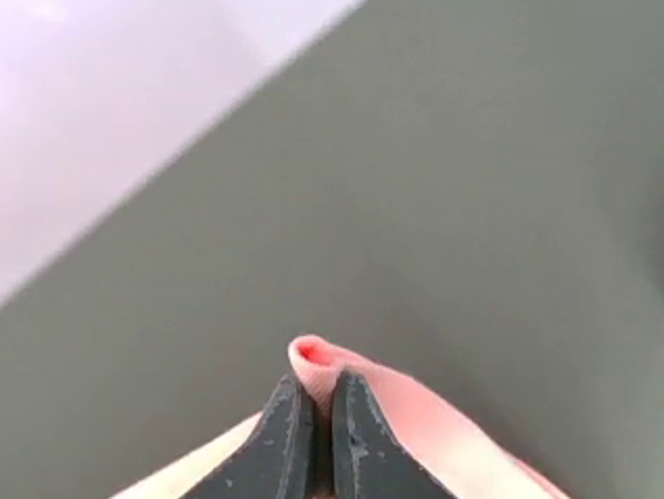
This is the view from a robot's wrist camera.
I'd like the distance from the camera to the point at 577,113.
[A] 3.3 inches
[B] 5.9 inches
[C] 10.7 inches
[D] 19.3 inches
D
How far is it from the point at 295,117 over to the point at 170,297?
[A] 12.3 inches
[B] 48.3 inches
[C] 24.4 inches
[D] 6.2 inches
D
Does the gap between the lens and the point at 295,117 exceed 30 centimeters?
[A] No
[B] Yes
B
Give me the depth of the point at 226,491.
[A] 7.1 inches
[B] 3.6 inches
B
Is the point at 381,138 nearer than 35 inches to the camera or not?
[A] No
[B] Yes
B
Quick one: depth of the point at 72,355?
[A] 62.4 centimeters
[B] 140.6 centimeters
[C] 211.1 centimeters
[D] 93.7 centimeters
A
